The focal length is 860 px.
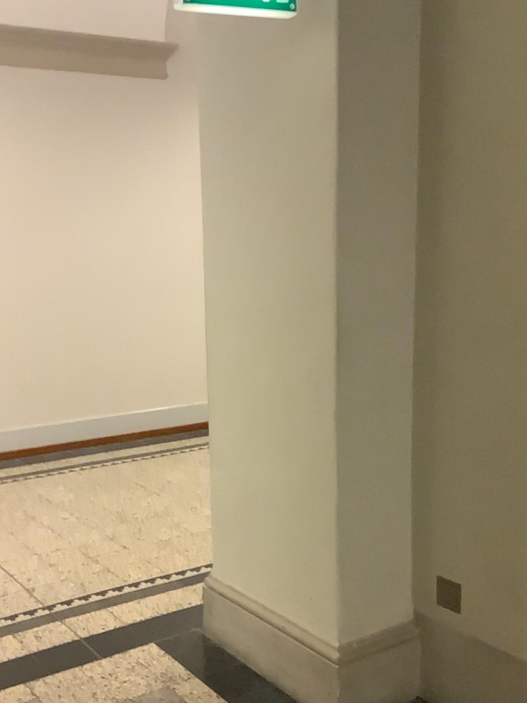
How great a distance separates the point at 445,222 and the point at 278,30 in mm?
795

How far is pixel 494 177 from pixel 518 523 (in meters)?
1.00

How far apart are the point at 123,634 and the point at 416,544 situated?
126 cm

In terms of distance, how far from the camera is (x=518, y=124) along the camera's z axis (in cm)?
239

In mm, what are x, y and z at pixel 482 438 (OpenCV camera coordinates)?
(655, 261, 2607)

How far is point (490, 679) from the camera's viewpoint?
263cm

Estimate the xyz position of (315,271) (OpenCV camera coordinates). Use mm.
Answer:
(156, -245, 2667)

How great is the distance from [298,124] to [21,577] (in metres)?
2.48

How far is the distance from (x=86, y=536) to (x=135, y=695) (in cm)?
161

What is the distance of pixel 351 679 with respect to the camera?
2.70 metres

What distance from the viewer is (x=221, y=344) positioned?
10.1ft

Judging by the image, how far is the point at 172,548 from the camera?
423 cm

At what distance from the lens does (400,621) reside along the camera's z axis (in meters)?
2.87

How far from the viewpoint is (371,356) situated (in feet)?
8.80

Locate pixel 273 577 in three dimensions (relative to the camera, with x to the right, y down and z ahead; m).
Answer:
(0.04, 0.80, 3.01)

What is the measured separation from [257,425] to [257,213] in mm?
725

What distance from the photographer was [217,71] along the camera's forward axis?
116 inches

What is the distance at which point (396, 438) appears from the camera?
9.10 feet

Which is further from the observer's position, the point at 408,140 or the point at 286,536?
the point at 286,536
